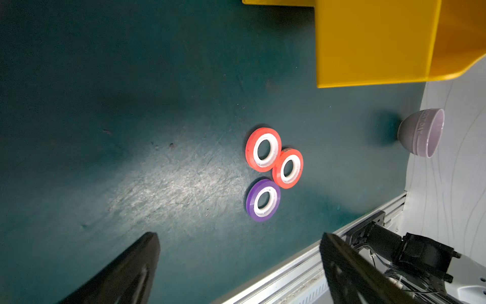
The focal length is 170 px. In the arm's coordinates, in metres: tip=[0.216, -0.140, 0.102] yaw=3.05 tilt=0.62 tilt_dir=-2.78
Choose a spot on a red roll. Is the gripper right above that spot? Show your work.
Red roll: pixel (263, 150)
Spot straight below the gripper: (191, 184)
Gap right in the picture: about 0.089 m
Gap up in the picture: about 0.023 m
Picture right, in the arm's axes = (cos(yaw), sin(yaw)) = (cos(3.05), sin(3.05)) = (-0.996, 0.091)
Picture up, in the arm's axes = (-sin(yaw), cos(yaw)) = (-0.091, -0.996)
Move = gap right * picture right + gap up * picture up = 0.089 * (-0.996, 0.091) + 0.023 * (-0.091, -0.996) = (-0.091, -0.015) m
New position = tip + move = (0.216, -0.140) + (-0.091, -0.015) = (0.125, -0.155) m
Distance to move = sqrt((-0.091)^2 + (-0.015)^2) = 0.092 m
Lined up (within 0.02 m)? 0.092 >= 0.02, so no
